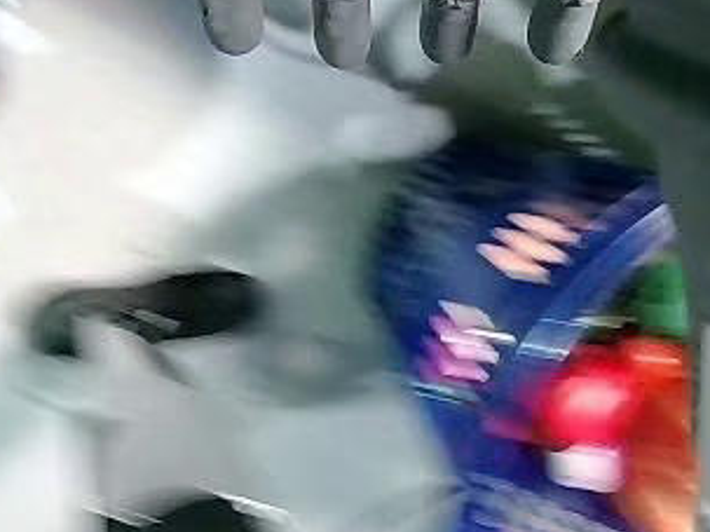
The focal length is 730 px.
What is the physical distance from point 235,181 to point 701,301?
0.626m

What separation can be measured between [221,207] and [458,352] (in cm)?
31.9

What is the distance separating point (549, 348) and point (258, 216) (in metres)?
0.374

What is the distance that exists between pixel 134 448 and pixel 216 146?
32.1 centimetres

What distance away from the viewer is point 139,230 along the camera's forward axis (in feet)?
2.267

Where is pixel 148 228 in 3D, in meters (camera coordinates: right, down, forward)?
(-0.190, -0.035, 0.692)

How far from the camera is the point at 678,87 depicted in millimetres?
68

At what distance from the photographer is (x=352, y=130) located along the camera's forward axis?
69.5 cm

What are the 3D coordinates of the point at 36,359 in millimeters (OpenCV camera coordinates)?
(-299, 87, 720)

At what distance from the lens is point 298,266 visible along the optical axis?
73.8 centimetres

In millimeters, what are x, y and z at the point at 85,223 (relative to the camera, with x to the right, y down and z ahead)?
(-242, -39, 677)

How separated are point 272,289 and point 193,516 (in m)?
0.366

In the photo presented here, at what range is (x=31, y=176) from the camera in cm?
64.8

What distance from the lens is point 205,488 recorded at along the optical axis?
405mm

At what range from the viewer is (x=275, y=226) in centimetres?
71.7

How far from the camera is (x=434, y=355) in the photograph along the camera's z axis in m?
0.503

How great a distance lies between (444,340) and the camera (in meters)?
0.489
